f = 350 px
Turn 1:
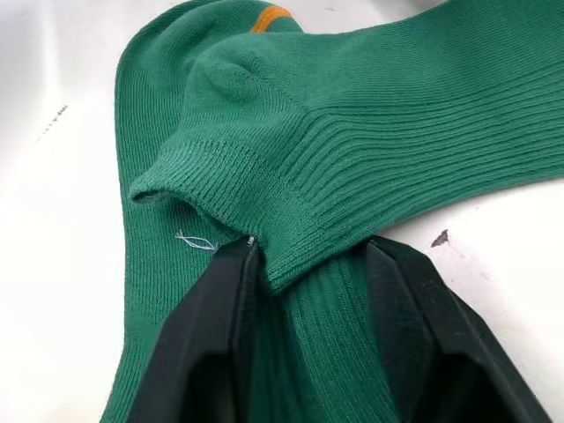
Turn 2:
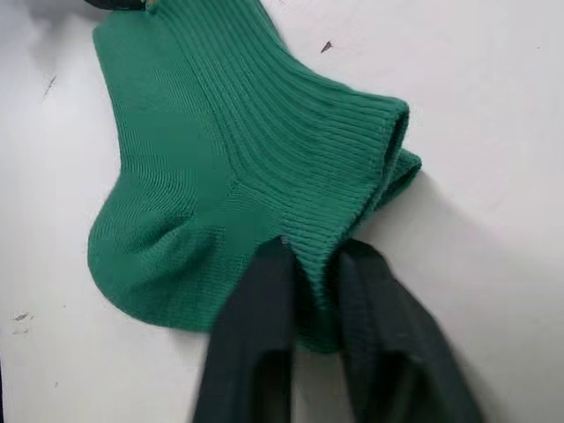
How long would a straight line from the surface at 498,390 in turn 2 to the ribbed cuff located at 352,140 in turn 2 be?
70 millimetres
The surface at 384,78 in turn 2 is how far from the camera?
120 millimetres
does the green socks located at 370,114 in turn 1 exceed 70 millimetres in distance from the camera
yes
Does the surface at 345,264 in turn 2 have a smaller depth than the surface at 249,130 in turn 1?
yes
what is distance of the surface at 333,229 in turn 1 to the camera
90 millimetres
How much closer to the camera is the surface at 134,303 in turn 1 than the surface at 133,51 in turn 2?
71 millimetres
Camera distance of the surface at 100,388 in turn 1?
93 millimetres
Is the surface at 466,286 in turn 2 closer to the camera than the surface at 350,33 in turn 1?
yes
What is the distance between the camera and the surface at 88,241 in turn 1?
113 millimetres
